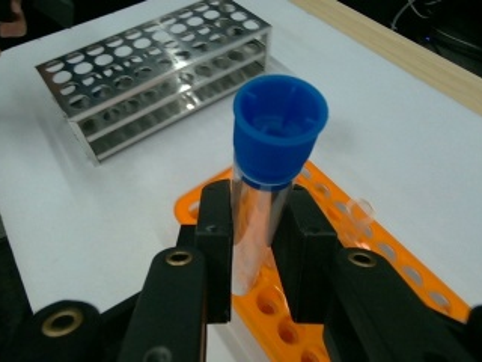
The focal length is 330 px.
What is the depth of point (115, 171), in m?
0.35
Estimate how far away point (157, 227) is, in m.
0.32
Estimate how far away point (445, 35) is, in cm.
155.6
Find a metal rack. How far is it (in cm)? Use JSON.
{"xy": [143, 77], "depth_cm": 33.1}
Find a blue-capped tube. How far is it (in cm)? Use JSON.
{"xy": [279, 103], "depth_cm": 5.4}
